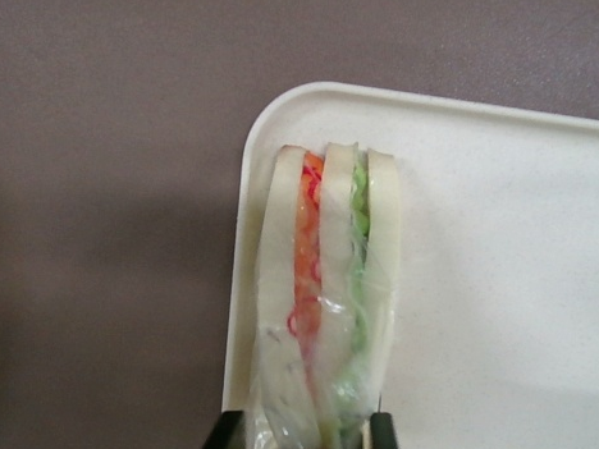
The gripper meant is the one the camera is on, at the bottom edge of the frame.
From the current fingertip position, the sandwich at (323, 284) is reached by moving five millimetres right, fifty millimetres up and six millimetres forward.
